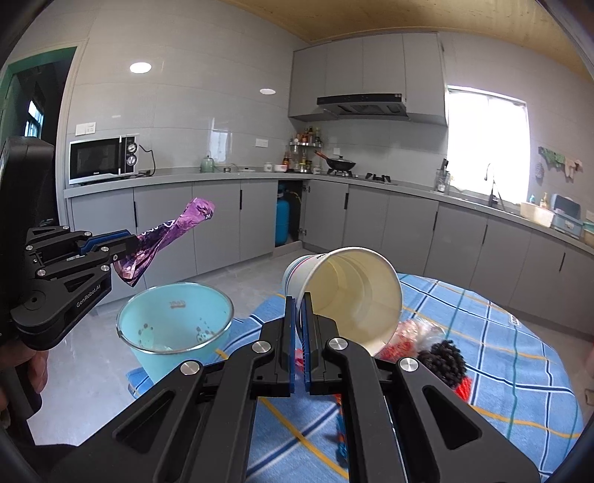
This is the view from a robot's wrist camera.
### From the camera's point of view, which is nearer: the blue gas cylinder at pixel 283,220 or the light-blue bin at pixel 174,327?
light-blue bin

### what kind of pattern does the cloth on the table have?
it has a plaid pattern of crossing white, dark and yellow lines on blue.

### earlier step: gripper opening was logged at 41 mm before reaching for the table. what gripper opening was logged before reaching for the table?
41 mm

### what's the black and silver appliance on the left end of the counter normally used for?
it's a microwave, normally used for heating up food.

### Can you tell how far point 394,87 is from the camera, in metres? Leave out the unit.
1.63

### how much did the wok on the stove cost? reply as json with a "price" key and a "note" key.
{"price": null, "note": "can't tell the price from a photo"}

